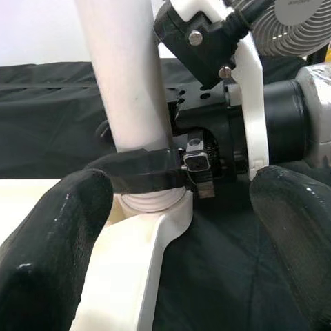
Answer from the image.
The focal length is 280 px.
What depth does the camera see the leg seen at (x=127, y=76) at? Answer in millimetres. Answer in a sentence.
The camera is separated from the leg seen at (x=127, y=76) by 150 millimetres.
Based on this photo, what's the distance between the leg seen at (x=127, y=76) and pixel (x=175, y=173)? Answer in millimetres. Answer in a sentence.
The leg seen at (x=127, y=76) and pixel (x=175, y=173) sit about 59 millimetres from each other.
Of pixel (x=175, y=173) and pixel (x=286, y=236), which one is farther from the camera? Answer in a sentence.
Between pixel (x=175, y=173) and pixel (x=286, y=236), the one that lies farther from the camera is pixel (x=175, y=173).
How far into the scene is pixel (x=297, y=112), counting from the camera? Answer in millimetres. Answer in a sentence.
The estimated depth of pixel (x=297, y=112) from the camera is 151 millimetres.
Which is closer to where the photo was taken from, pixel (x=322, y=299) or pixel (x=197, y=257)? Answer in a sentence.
The nearer to the camera, of pixel (x=322, y=299) and pixel (x=197, y=257), is pixel (x=322, y=299).
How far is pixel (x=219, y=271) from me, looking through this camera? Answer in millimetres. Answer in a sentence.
From the lens, pixel (x=219, y=271) is about 171 millimetres away.
